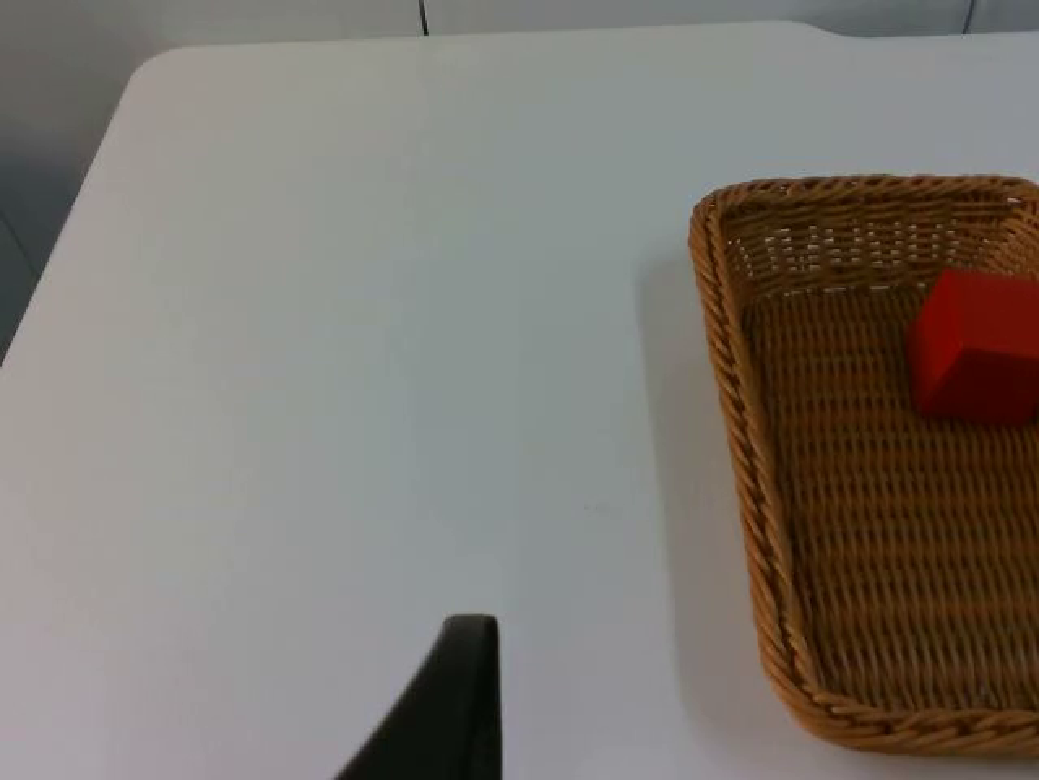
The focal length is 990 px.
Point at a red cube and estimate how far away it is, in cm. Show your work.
Position in the image: (974, 346)
Edges: (973, 272), (973, 421)
Apparent size = 421 - 272 = 149 px
Actual size: about 7.0 cm
Distance from the camera = focal length * actual size / apparent size = 990 * 7.0 / 149 = 46.5 cm
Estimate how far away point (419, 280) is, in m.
0.583
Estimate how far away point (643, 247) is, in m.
0.591
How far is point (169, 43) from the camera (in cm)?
75.9
